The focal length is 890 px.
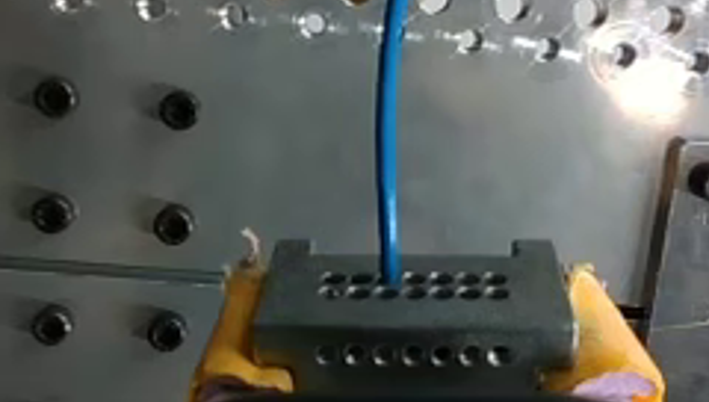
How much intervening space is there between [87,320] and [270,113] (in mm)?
75

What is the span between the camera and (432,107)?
0.230 meters

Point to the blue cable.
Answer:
(397, 66)

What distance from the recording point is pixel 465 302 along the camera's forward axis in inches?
4.52

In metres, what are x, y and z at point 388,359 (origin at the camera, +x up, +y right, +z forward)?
(-0.020, 0.004, 0.112)

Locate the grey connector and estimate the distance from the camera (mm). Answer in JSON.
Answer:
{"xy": [412, 294], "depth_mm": 118}

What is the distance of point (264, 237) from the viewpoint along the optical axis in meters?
0.238

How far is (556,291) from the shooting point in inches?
4.61

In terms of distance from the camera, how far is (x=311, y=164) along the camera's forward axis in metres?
0.233

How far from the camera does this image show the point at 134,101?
0.751 feet

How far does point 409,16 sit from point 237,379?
0.441 ft

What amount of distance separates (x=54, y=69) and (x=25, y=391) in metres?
0.088

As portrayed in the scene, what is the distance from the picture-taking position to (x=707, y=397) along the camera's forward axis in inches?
9.64

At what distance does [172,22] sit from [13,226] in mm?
68

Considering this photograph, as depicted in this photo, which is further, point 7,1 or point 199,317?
point 199,317

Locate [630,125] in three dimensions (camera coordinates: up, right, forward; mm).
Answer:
(20, 73, 231)

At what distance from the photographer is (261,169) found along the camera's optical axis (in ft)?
0.766
